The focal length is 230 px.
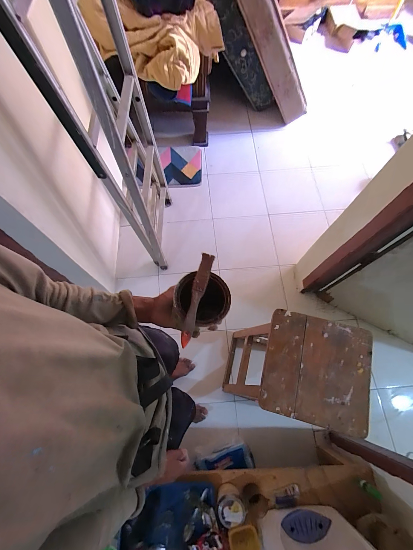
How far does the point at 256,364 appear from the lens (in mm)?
1223

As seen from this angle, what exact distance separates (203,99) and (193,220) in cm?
75.8

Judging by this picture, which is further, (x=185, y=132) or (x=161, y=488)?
(x=185, y=132)

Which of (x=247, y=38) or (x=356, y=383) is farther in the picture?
(x=247, y=38)

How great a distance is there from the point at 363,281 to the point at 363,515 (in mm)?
935

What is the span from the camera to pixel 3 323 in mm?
191

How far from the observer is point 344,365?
64.7 centimetres

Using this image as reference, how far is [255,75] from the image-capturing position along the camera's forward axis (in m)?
1.733

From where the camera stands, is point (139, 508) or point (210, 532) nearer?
point (139, 508)

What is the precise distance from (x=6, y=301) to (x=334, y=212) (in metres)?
1.895

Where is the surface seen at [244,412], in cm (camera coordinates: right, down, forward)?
(19.9, 74.8, 115.7)

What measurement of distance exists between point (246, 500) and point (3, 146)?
1393mm

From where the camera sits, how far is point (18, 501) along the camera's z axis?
0.145 meters

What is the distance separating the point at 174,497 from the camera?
75.8cm

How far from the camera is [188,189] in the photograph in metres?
1.762

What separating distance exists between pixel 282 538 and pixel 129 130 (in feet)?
5.827

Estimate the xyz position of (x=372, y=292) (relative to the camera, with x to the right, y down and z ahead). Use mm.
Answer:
(839, 108, 1209)

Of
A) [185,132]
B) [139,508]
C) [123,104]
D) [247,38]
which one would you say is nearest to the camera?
[139,508]

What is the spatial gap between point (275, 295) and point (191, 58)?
4.246 ft

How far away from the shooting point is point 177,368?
121.2cm

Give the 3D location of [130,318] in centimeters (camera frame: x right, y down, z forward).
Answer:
(-16.0, 9.5, 45.9)

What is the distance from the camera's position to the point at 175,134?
2.010m

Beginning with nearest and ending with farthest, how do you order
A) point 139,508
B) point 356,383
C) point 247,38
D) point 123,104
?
point 139,508 → point 356,383 → point 123,104 → point 247,38
